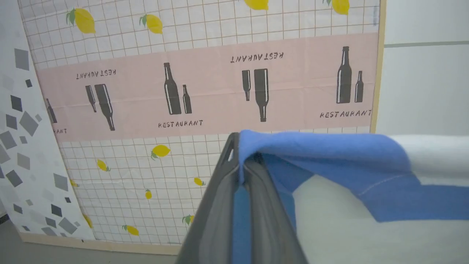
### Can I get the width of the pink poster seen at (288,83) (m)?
0.301 m

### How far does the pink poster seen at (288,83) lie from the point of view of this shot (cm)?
61.5 cm

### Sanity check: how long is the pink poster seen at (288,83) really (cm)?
123.8 cm

